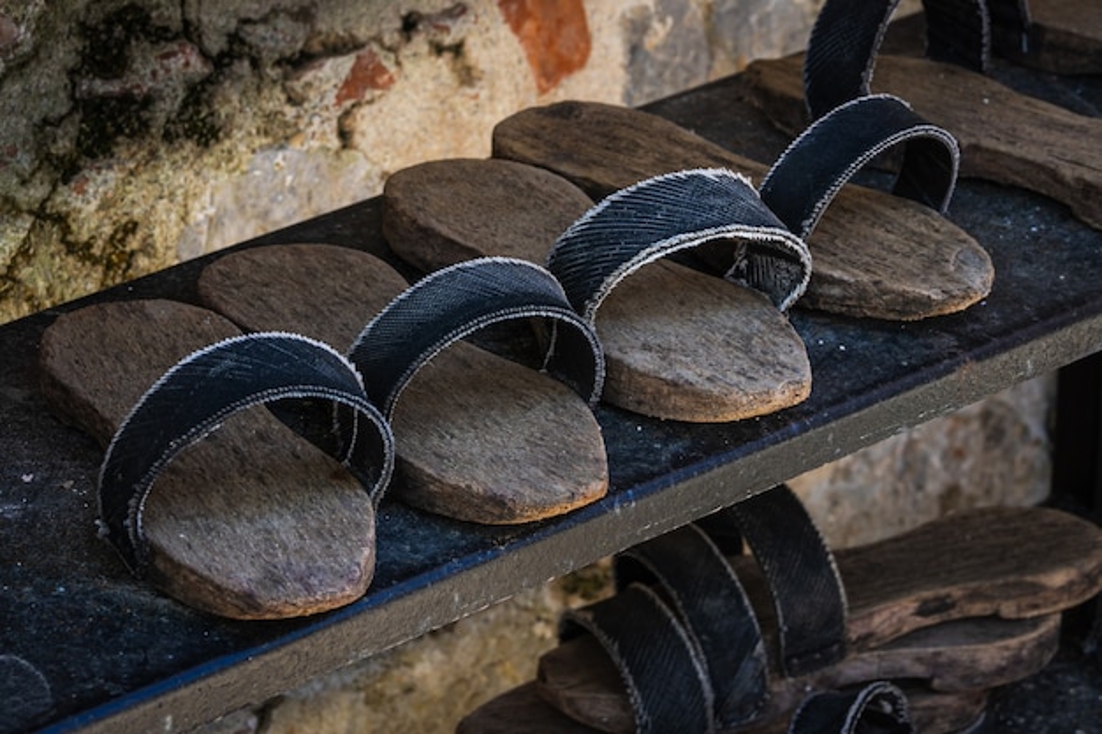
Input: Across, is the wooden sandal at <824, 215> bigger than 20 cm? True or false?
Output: False
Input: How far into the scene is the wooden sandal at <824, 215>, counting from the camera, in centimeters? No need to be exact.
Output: Somewhere near 131 cm.
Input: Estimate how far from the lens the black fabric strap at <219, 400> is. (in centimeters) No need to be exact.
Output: The depth is 108 cm.
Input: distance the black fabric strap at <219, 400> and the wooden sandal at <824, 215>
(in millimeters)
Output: Estimated: 348 mm.
